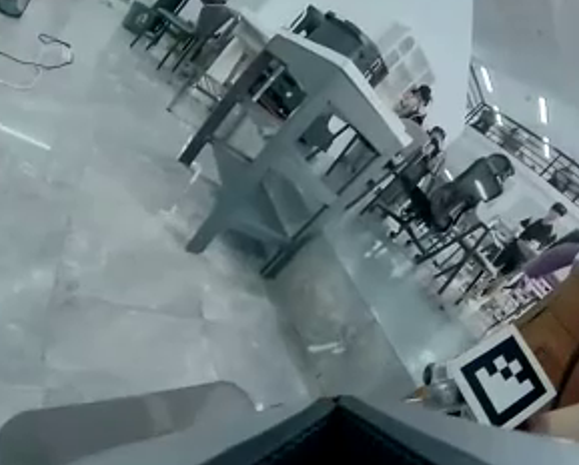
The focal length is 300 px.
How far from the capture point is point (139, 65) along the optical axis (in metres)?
2.13

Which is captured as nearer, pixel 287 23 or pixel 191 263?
pixel 191 263

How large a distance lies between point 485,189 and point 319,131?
1.50 m

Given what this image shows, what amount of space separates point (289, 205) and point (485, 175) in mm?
1695

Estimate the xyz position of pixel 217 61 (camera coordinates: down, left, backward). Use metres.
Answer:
(-1.434, 0.626, -2.364)

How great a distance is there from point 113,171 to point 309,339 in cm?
94.1

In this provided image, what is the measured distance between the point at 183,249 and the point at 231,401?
649mm

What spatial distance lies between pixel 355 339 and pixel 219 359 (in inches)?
16.98

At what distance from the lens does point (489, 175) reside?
204.7 cm

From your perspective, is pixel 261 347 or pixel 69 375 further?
pixel 261 347

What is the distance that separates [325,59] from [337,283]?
28.64 inches

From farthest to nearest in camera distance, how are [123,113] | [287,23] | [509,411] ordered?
[287,23] > [123,113] > [509,411]

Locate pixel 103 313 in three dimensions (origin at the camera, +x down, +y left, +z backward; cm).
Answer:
(18.3, 43.6, -64.3)

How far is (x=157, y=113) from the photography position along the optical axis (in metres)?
1.71

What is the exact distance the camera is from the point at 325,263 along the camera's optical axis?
110.3cm

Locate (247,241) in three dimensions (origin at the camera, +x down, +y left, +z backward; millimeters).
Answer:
(39, 188, -1351)

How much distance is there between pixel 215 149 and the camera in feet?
4.58

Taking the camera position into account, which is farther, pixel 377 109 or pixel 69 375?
pixel 377 109

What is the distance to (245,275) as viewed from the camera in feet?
3.78

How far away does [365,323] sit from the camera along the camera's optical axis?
918mm

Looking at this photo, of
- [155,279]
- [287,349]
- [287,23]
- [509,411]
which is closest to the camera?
[509,411]

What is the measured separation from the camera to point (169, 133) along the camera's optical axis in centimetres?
162.3

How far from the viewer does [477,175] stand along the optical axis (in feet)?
6.76
